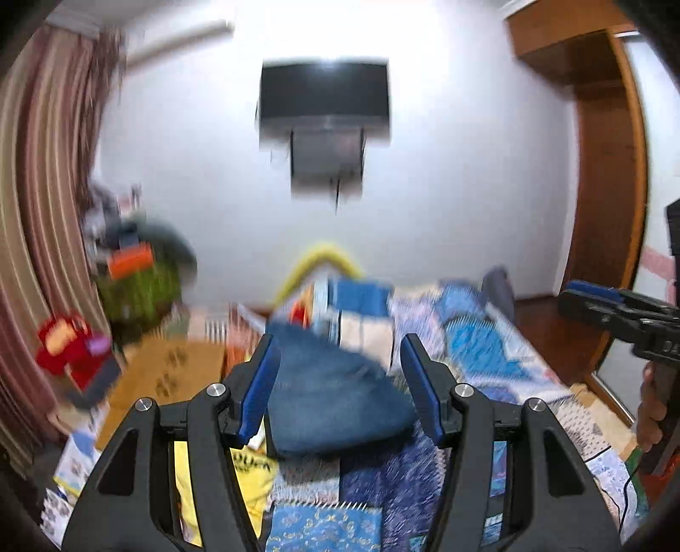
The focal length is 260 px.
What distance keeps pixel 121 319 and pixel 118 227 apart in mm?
529

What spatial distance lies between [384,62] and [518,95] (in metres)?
1.069

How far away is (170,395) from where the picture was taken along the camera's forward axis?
540 millimetres

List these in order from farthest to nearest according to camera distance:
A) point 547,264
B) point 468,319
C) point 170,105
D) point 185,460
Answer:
point 547,264 > point 170,105 > point 468,319 > point 185,460

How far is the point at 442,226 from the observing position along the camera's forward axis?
5.167 ft

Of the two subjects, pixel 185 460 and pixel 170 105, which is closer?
pixel 185 460

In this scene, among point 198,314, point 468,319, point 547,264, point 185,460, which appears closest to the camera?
point 185,460

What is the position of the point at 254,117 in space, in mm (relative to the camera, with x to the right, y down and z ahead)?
(-493, -900, 1251)

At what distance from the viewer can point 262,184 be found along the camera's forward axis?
1.402 meters

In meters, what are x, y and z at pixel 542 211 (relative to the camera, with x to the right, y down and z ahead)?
(1.600, -0.495, 1.569)

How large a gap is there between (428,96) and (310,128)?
2.512 feet

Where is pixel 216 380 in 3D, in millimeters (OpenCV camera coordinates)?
(-356, 306, 645)

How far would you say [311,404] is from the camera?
14.98 inches

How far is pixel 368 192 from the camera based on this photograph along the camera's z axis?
1469 mm

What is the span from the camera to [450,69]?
46.71 inches

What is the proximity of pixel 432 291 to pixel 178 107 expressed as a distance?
176.4 centimetres

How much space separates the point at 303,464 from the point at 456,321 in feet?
1.944

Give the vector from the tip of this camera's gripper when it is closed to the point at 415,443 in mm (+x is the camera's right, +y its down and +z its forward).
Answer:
(138, 277, 261)

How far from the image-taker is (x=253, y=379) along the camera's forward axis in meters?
0.082

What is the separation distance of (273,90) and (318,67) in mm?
285

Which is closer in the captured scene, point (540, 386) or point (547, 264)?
point (540, 386)

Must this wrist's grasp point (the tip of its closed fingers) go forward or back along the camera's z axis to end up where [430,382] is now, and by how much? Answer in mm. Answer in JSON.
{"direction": "back", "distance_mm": 49}

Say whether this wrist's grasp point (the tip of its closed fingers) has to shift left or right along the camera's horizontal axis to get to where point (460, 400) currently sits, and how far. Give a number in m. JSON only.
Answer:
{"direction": "right", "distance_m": 0.038}

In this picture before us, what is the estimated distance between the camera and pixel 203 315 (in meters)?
1.005

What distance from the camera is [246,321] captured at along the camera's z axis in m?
0.998

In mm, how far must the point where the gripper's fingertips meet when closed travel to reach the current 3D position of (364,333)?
618

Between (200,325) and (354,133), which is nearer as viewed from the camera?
(200,325)
